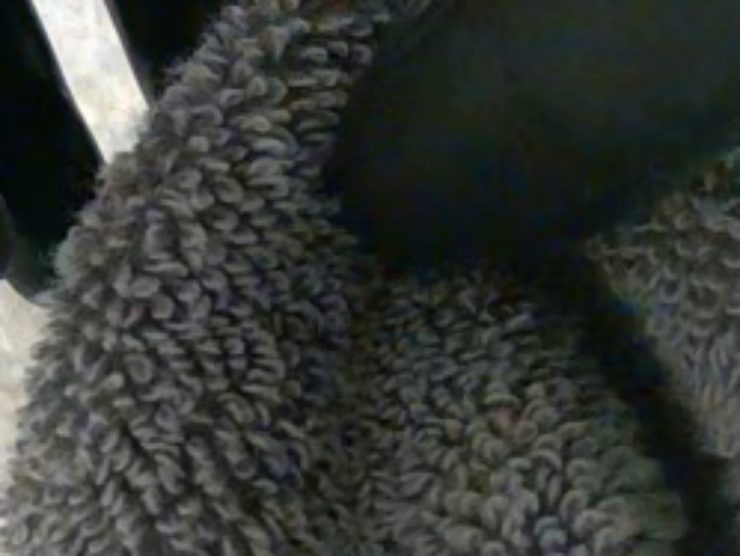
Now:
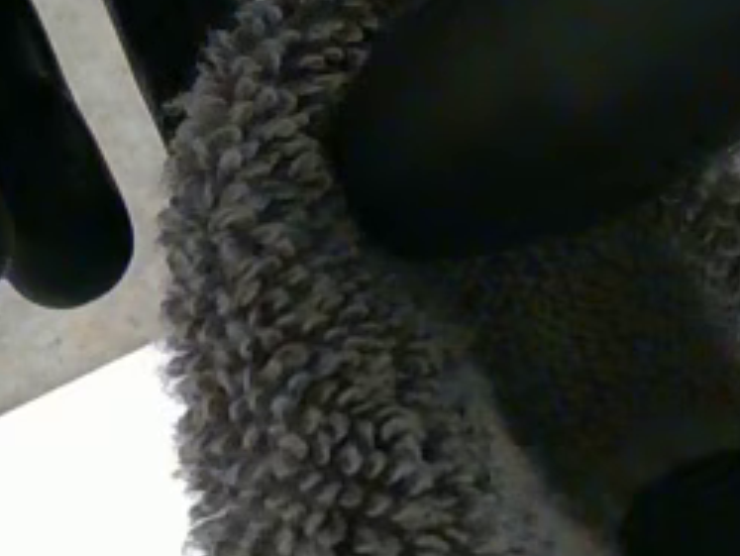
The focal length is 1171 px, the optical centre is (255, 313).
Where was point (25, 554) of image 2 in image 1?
out of view
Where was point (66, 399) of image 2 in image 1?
out of view
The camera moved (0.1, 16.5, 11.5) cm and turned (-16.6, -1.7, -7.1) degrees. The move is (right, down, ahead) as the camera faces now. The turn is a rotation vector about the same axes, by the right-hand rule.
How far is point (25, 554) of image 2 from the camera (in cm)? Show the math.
Same point in image 1: out of view, so can't triangulate
Depth ≈ 45.6 cm
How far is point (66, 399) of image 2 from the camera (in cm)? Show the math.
Same point in image 1: out of view, so can't triangulate
Depth ≈ 61.1 cm
